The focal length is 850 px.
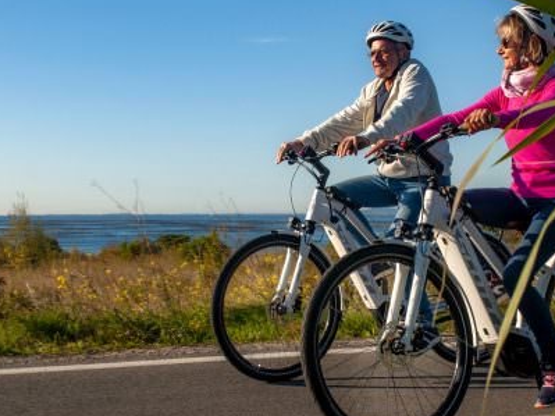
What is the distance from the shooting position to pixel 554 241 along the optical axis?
433 centimetres

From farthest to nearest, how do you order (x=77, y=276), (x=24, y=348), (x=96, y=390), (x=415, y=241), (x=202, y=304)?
1. (x=77, y=276)
2. (x=202, y=304)
3. (x=24, y=348)
4. (x=96, y=390)
5. (x=415, y=241)

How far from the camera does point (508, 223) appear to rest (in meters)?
4.57

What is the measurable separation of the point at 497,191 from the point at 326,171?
113 cm

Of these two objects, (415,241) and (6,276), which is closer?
(415,241)

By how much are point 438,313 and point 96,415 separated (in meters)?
1.82

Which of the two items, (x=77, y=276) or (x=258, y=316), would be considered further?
(x=77, y=276)

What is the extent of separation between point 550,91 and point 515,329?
1.21 metres

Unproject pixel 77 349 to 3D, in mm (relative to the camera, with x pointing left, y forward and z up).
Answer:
(1450, 6115, -1027)

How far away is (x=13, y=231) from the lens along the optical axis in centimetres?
1681

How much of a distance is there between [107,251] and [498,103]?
77.0 feet

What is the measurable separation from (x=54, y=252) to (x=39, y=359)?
10.2m

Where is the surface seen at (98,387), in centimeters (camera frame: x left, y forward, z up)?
(105, 493, -105)

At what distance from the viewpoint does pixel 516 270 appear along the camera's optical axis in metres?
4.15

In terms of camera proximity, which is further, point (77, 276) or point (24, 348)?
point (77, 276)

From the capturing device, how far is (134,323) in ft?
22.0

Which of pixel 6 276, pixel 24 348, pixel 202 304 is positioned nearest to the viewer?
pixel 24 348

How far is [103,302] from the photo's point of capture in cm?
782

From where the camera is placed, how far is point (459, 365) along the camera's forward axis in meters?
4.06

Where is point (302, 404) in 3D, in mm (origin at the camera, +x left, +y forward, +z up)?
(-137, 4673, -1076)

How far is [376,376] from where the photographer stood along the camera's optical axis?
4.19 meters

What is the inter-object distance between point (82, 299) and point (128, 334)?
1.53 m

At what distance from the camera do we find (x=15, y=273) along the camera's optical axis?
13.3 metres
